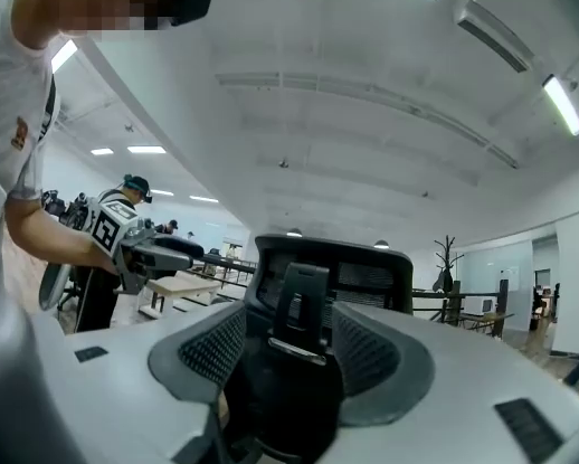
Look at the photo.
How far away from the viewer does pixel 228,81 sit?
About 224.4 centimetres
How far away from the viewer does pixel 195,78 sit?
About 177.1 centimetres
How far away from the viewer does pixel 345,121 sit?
About 310.3 centimetres
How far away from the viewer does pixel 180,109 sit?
About 181.8 centimetres
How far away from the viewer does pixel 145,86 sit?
About 115.3 centimetres
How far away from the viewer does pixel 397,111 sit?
About 230.8 centimetres
